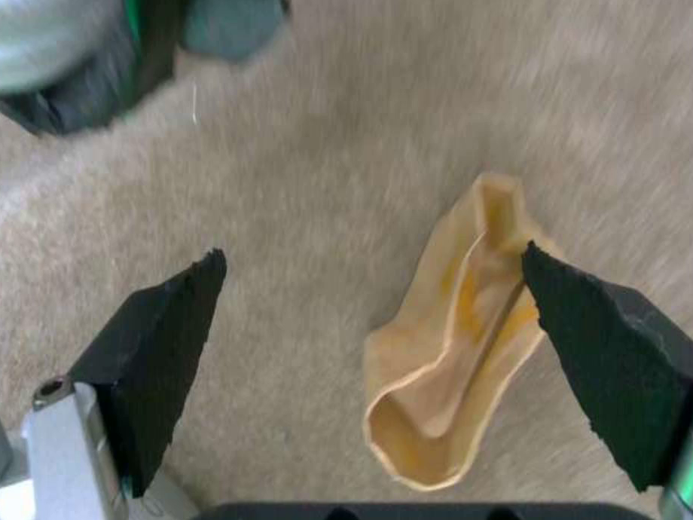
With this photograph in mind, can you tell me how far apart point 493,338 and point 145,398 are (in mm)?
269

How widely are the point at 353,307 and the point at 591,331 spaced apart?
0.840 feet

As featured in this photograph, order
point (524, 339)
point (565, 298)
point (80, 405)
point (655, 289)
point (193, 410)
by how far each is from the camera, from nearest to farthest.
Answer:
point (80, 405), point (565, 298), point (524, 339), point (655, 289), point (193, 410)

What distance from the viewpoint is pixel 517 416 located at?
0.985 feet

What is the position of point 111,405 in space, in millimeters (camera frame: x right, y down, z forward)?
(-45, 21, 70)

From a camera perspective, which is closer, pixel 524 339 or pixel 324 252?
pixel 524 339

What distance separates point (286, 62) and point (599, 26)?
293 mm

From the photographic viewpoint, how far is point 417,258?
33.8 centimetres

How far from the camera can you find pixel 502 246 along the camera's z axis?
0.29m

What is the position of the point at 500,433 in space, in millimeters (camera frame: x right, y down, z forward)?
(127, 107, 301)

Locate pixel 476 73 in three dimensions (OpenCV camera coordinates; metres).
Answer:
(0.122, -0.131, 0.345)

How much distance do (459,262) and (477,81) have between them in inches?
5.98

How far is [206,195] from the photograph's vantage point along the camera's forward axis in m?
0.39

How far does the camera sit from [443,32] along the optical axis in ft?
1.16

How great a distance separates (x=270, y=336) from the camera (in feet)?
1.16

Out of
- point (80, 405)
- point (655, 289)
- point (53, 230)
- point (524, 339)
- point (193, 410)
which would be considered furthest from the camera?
point (53, 230)

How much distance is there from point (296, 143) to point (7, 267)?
14.33 inches

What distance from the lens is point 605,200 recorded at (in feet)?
1.02

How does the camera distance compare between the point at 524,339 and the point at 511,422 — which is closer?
the point at 524,339

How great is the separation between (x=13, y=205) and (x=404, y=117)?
1.550ft

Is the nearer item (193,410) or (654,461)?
(654,461)

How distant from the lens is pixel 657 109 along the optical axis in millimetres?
304

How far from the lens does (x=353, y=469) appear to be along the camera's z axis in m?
0.32
